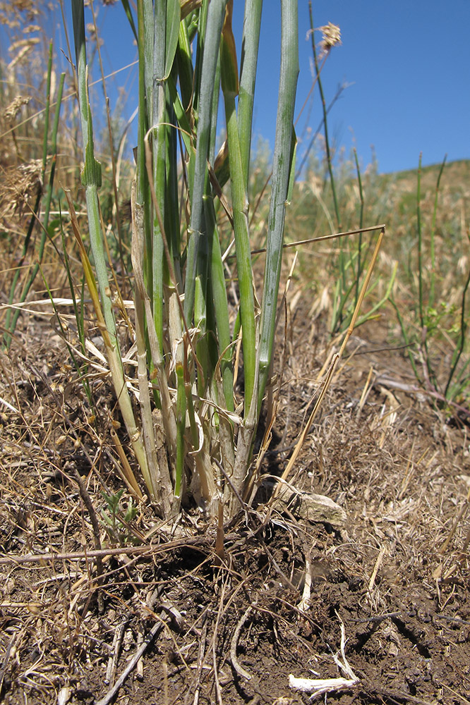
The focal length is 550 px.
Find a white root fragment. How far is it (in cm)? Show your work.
Location: (328, 682)
Edges: (302, 691), (348, 663)
Apparent size = √((348 - 302)² + (691 - 663)²) = 54 px
Actual size ≈ 3.0 cm
Depth = focal length · actual size / apparent size = 550 · 3.0 / 54 = 30.6 cm
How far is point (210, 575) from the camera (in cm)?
33.1
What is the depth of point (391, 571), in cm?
36.5
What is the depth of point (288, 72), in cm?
26.1
